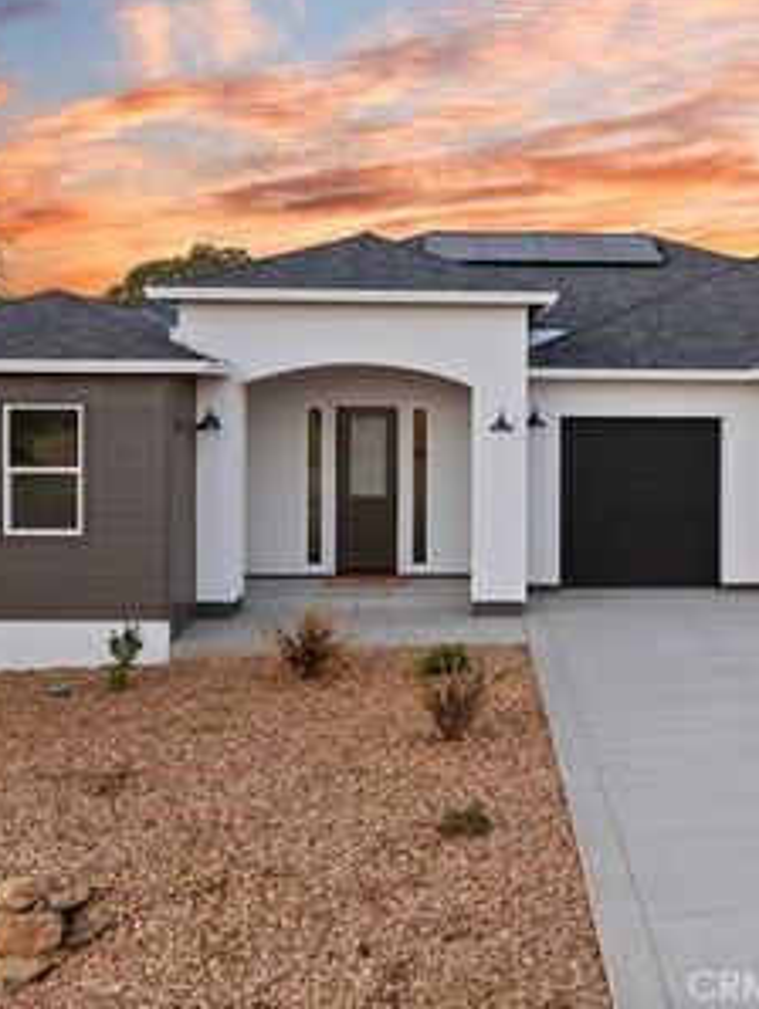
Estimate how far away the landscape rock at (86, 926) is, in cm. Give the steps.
Endpoints: (64, 942), (114, 919)
Actual size ≈ 27.7 cm
Apparent size = √((114 − 64)² + (942 − 919)²) = 55 px
Focal length ≈ 1130 px
Depth = focal length × actual size / apparent size = 1130 × 27.7 / 55 = 569.1 cm
